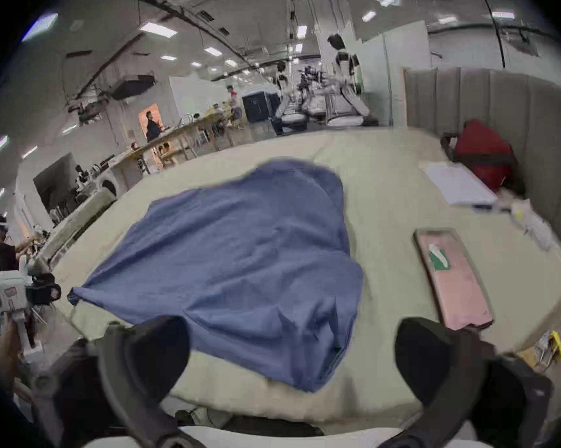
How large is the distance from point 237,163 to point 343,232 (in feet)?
1.943

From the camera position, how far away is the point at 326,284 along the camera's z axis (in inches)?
7.61

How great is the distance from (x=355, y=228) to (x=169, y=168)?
137.2cm

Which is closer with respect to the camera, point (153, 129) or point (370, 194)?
point (370, 194)

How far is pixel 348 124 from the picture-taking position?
2023 mm

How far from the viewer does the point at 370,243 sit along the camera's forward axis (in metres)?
0.243

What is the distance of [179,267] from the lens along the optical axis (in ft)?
0.935

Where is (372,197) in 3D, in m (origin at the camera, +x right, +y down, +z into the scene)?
(0.177, -0.052, 0.329)

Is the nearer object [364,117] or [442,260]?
[442,260]

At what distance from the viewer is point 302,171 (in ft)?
1.249

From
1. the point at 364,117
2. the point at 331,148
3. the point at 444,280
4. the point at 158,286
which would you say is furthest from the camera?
the point at 364,117

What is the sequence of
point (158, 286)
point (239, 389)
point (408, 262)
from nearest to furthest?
1. point (239, 389)
2. point (408, 262)
3. point (158, 286)

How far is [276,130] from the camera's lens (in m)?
3.475

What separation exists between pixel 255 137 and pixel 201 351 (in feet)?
15.206

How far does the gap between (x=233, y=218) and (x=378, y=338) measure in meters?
0.308

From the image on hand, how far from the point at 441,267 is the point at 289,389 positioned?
222 millimetres

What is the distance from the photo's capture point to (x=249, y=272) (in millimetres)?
238

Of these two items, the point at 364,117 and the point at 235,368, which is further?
the point at 364,117

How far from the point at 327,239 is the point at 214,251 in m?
0.183

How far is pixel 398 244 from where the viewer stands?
22.6cm

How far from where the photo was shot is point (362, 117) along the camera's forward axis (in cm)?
198.3

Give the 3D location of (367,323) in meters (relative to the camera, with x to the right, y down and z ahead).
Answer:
(0.088, 0.102, 0.157)

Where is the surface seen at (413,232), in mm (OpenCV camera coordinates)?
(201, 12, 233)
